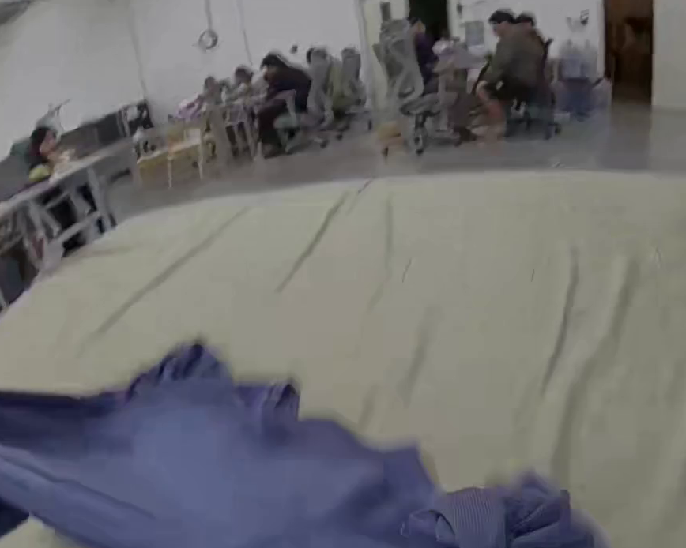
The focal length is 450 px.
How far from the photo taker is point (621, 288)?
0.52 m

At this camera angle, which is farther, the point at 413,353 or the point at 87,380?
the point at 87,380

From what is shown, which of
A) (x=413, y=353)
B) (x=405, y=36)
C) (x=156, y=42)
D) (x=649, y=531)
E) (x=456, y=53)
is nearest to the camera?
(x=649, y=531)

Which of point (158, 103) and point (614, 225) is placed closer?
point (614, 225)

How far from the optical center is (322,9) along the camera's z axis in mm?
6438

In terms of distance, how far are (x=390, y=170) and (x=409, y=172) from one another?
0.21 m

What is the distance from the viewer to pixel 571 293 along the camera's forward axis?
0.54m

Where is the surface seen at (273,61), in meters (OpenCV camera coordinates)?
(-0.893, -2.351, 4.766)

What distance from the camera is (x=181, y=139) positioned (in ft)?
16.55

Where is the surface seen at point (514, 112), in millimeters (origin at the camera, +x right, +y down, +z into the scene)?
(1529, -1602, 3949)

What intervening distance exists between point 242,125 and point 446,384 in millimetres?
5586

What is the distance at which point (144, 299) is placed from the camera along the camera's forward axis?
2.818ft

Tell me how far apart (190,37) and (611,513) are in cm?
885.9

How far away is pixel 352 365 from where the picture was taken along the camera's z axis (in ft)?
1.67

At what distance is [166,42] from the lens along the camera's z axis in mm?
7469

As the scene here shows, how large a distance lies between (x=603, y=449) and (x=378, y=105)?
6.88 m

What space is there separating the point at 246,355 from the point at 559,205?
0.65m

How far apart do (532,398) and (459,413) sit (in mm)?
73

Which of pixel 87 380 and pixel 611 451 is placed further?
pixel 87 380

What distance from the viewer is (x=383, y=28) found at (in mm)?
3429

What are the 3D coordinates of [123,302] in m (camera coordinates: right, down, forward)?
(-0.457, 0.039, 0.882)

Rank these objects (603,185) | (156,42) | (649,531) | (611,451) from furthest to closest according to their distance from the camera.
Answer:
1. (156,42)
2. (603,185)
3. (611,451)
4. (649,531)

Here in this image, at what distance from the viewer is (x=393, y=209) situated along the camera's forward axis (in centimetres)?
96.9
